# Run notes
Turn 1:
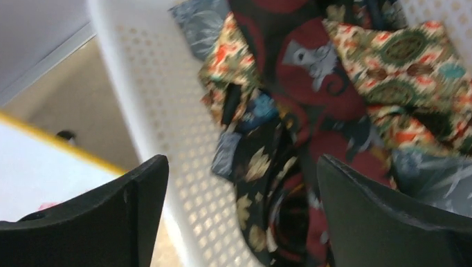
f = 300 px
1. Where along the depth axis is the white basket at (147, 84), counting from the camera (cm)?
26.3 cm
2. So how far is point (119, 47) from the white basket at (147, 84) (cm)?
3.7 cm
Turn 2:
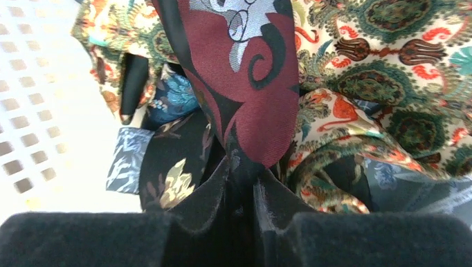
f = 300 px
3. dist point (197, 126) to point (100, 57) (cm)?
7.5 cm
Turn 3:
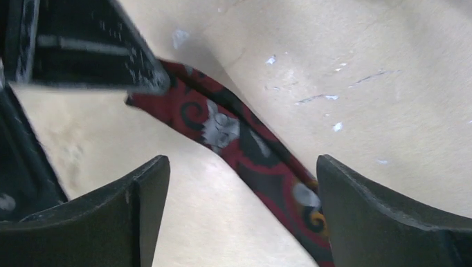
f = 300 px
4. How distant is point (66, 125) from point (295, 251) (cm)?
24.2 cm
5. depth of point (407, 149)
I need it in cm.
19.4 cm
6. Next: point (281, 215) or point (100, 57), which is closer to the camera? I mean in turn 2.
point (281, 215)
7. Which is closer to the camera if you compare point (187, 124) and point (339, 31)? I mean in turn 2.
point (339, 31)
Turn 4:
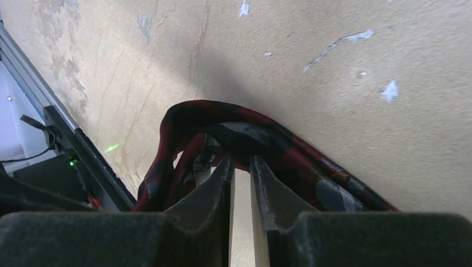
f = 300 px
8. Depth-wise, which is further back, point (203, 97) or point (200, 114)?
point (203, 97)
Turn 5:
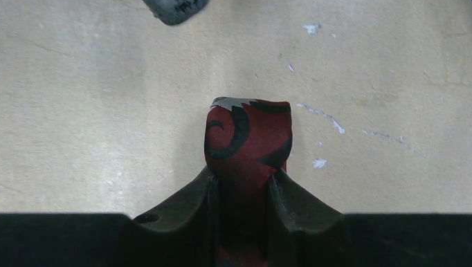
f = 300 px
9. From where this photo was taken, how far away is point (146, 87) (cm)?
15.0 cm
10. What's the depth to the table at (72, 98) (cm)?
14.9 cm
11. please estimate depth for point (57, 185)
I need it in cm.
15.4 cm
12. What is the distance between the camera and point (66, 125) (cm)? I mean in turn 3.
29.6 cm
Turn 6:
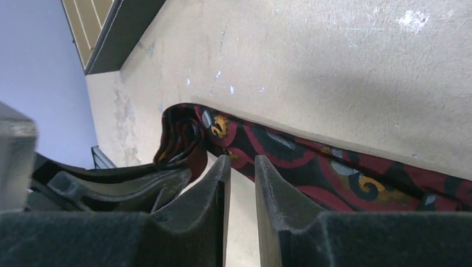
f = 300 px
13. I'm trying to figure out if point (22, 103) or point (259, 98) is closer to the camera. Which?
point (259, 98)
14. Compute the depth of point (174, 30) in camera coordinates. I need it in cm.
31.0 cm
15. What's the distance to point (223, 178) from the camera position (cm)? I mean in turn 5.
11.4 cm
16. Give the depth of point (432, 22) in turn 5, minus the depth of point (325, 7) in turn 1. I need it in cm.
-9.4 cm
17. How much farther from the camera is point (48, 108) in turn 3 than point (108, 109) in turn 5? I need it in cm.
15.6 cm
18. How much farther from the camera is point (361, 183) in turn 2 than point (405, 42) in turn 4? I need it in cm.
7.5 cm
